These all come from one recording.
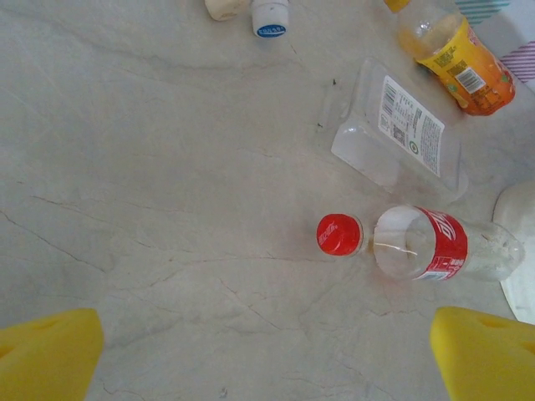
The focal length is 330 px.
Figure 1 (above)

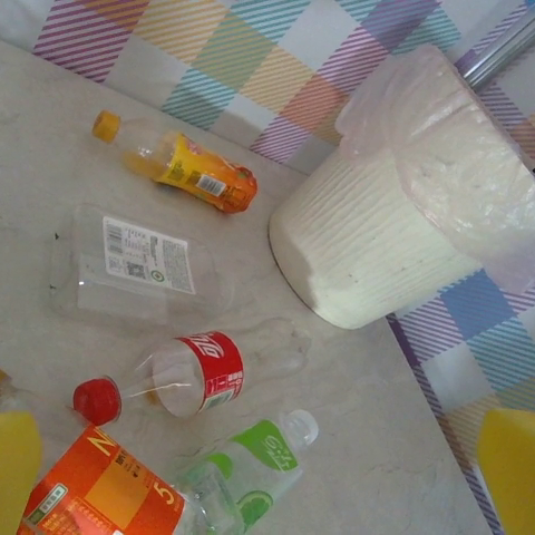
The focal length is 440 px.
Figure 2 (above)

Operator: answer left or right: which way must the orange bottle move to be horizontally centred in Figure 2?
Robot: right
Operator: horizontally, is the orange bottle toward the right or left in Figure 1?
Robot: right
